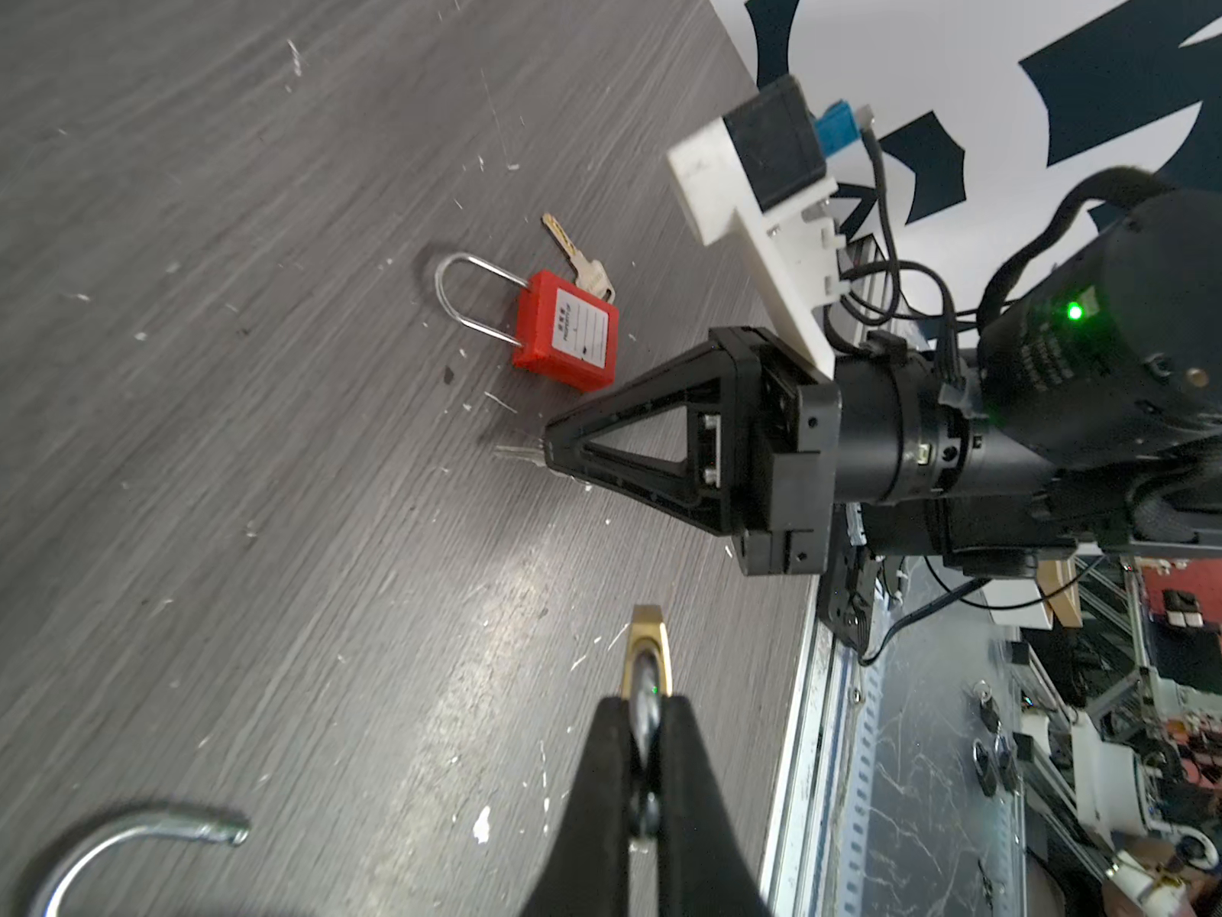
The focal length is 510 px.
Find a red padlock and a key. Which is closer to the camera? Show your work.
Red padlock: at (567, 329), depth ≈ 23.0 cm
Key: at (587, 265), depth ≈ 27.1 cm
Depths: 23.0 < 27.1
Closer: red padlock
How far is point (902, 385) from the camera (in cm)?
18.8
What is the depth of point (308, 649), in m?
0.163
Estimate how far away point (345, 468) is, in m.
0.178
